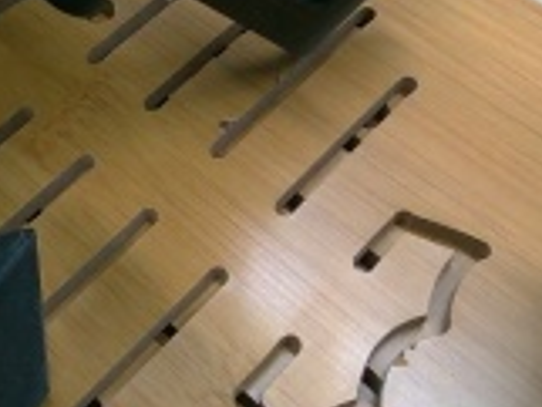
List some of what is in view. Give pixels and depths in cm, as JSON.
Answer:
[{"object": "slotted bamboo board", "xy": [254, 257], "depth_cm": 11.5}]

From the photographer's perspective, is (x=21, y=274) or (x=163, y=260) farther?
(x=163, y=260)

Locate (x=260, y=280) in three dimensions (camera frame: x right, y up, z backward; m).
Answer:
(-0.002, -0.012, -0.114)

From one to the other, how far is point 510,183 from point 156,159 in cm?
5.9

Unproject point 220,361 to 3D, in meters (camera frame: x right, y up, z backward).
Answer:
(-0.008, -0.024, -0.108)

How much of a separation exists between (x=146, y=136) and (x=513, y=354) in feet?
0.225

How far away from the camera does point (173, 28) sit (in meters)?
0.134

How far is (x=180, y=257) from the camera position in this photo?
0.380 feet

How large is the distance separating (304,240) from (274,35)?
3.4 cm

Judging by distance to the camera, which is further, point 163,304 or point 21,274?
point 163,304

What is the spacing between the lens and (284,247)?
0.380 ft

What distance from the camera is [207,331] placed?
0.110 m

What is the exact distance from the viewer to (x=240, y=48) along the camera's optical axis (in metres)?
0.132

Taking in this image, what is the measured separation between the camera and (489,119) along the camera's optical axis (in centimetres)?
12.6

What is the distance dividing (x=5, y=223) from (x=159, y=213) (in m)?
0.025

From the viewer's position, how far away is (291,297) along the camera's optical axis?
11.2 cm

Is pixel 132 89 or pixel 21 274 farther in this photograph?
pixel 132 89

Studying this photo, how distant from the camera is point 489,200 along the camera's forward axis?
0.119 metres
